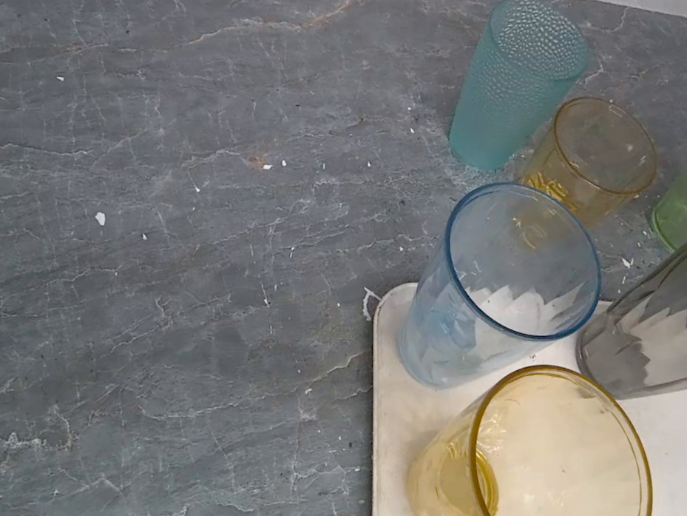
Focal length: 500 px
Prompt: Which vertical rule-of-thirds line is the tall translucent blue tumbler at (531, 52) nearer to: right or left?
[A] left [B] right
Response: [B] right

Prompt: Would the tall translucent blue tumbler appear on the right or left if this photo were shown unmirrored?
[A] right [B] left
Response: [A] right

